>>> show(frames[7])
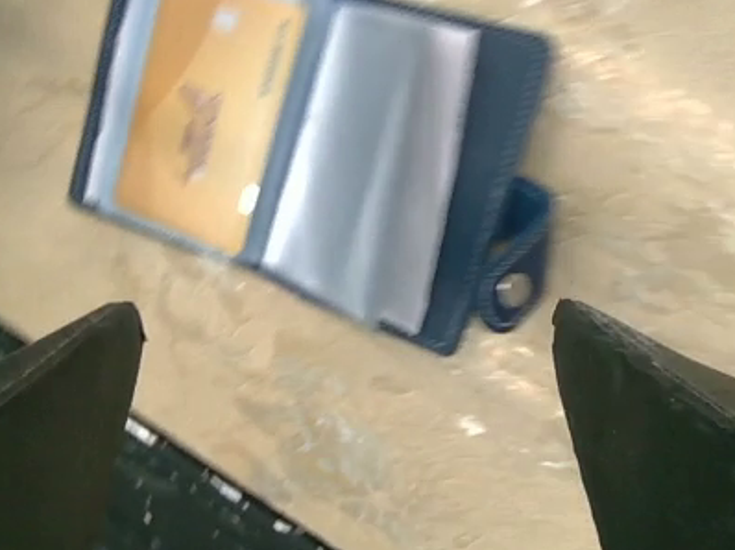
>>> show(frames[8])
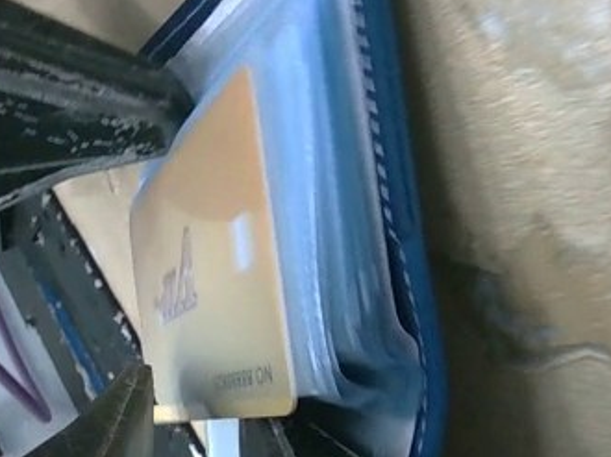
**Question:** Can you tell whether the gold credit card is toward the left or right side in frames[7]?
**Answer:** left

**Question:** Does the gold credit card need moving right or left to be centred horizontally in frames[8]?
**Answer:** right

